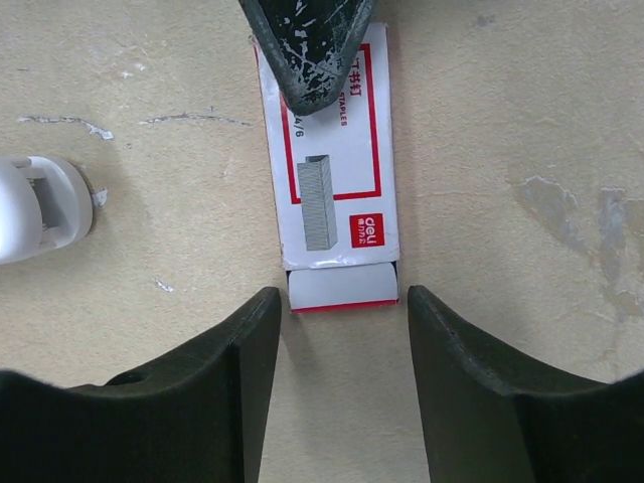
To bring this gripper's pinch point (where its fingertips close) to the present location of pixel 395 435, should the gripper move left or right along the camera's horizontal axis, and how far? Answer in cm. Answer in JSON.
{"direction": "right", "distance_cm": 2.1}

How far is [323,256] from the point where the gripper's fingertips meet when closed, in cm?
1.9

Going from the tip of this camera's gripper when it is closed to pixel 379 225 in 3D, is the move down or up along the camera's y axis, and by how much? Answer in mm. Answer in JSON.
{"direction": "up", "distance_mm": 23}

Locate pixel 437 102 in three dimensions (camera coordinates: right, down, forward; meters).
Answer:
(0.037, -0.045, 0.138)

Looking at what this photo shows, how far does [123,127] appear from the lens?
146mm

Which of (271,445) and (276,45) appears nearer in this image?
(276,45)

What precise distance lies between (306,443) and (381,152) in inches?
4.42

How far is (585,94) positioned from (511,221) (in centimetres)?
4.6

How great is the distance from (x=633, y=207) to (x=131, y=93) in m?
0.17

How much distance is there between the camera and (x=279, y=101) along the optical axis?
132 millimetres

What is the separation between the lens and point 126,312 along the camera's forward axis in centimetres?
15.9

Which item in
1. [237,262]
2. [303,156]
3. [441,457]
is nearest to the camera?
[441,457]

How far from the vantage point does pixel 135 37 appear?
14.0cm

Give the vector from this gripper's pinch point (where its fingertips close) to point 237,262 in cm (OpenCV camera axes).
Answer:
(-3.6, -1.1, 0.4)

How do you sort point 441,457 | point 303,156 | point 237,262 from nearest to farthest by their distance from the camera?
point 441,457 → point 303,156 → point 237,262

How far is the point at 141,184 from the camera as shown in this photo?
5.88 inches

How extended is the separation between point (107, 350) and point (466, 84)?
0.15 m

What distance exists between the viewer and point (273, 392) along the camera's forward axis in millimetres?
162

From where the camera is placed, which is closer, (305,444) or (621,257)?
(621,257)

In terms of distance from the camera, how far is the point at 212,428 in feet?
0.25

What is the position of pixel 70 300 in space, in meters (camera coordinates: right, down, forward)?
(-0.089, 0.021, 0.159)

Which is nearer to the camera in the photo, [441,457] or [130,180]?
[441,457]

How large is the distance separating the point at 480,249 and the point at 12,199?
13.9 centimetres

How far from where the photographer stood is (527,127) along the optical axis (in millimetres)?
138

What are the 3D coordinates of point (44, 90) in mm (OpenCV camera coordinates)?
(-89, -48, 145)

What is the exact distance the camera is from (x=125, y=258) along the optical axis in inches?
6.10

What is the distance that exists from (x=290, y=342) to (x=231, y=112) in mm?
81
